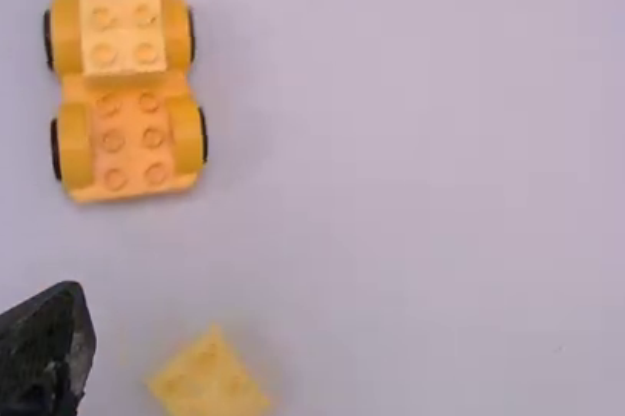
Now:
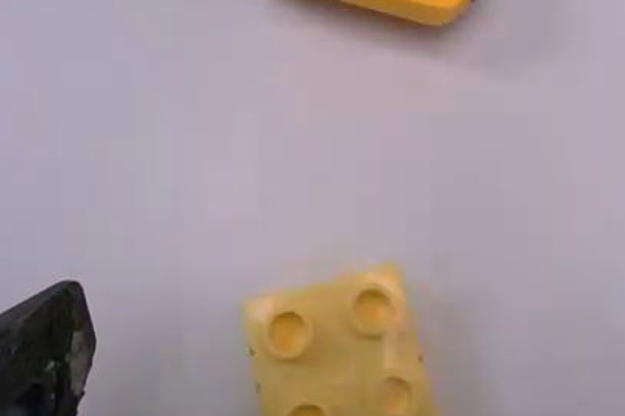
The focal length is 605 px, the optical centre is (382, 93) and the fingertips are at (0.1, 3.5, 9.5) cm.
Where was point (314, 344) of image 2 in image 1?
[187, 387]
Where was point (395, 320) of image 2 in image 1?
[222, 359]
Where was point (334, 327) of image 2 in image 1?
[194, 375]
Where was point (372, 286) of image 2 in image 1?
[206, 348]
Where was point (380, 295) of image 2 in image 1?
[210, 353]
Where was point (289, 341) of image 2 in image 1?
[175, 391]
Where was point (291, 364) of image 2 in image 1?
[180, 400]
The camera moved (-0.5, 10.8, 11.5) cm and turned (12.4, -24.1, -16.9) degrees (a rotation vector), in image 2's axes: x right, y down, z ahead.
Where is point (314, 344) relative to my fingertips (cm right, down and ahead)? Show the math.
In image 1: (187, 387)
Lens distortion: small
Corrected for the turn = (187, 387) rotated by (-12.4, 24.1, 16.9) degrees = (338, 499)
Parallax in y = 499 - 344 = 155 px
Pixels from centre = 499 - 93 = 406 px
Depth = (focal length * move down - pixels from centre * move ahead) / parallax = (605 * 10.8 - 406 * 11.5) / 155 = (6534 - 4669) / 155 = 1865 / 155 = 12.0 cm
Right of the camera = (x - centre x) * depth / focal length = (314 - 382) * 12.0 / 605 = -1.3 cm
Down from the camera = (y - centre y) * depth / focal length = (344 - 93) * 12.0 / 605 = 5.0 cm
From the fingertips = (right, down, depth) - fingertips = (-1.3, 5.0, 12.0) - (0.1, 3.5, 9.5) = (-1.4, 1.5, 2.5) cm
If I closed now, would that point be between the fingertips? no
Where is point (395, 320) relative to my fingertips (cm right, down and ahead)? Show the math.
In image 1: (222, 359)
Lens distortion: small
Corrected for the turn = (222, 359) rotated by (-12.4, 24.1, 16.9) degrees = (379, 488)
Parallax in y = 488 - 320 = 168 px
Pixels from centre = 488 - 93 = 395 px
Depth = (focal length * move down - pixels from centre * move ahead) / parallax = (605 * 10.8 - 395 * 11.5) / 168 = (6534 - 4542.5) / 168 = 1991.5 / 168 = 11.9 cm
Right of the camera = (x - centre x) * depth / focal length = (395 - 382) * 11.9 / 605 = 0.3 cm
Down from the camera = (y - centre y) * depth / focal length = (320 - 93) * 11.9 / 605 = 4.5 cm
From the fingertips = (right, down, depth) - fingertips = (0.3, 4.5, 11.9) - (0.1, 3.5, 9.5) = (0.2, 1.0, 2.4) cm
If I closed now, would that point be between the fingertips? no
